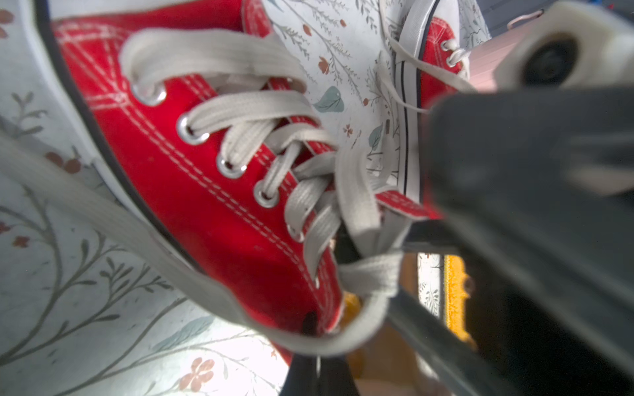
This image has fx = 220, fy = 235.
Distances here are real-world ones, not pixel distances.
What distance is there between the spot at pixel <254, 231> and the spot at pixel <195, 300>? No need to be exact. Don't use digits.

Two inches

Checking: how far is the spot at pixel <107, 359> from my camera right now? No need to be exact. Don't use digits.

Four inches

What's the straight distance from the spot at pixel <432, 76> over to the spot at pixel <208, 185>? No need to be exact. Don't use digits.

Eight inches

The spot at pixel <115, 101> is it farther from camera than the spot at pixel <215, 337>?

No

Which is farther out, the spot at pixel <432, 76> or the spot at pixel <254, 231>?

The spot at pixel <432, 76>

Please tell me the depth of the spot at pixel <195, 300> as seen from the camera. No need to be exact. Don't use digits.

Four inches

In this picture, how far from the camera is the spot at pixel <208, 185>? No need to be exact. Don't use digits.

Three inches

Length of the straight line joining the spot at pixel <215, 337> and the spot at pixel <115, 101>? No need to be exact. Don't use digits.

Four inches

